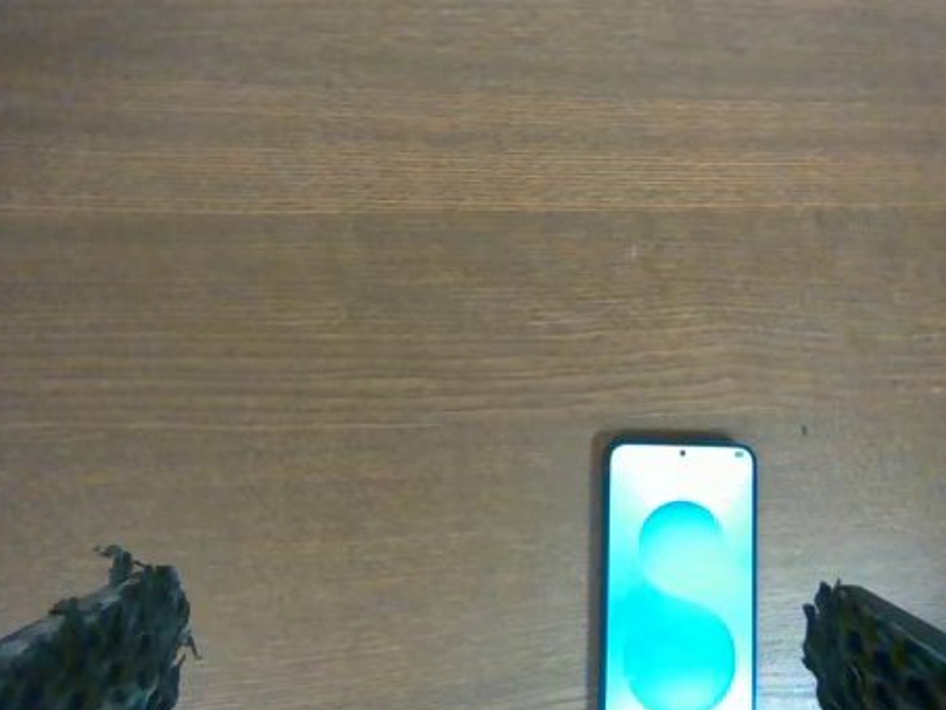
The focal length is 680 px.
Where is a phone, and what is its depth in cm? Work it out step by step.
Pixel: (679, 483)
Edges: (602, 595), (754, 595)
Span in pixels = 754 - 602 = 152 px
Real span ≈ 7.6 cm
Depth = focal length * real span / span in pixels = 680 * 7.6 / 152 = 34.0 cm
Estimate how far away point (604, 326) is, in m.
0.34
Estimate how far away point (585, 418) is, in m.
0.34
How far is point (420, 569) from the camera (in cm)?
32.0
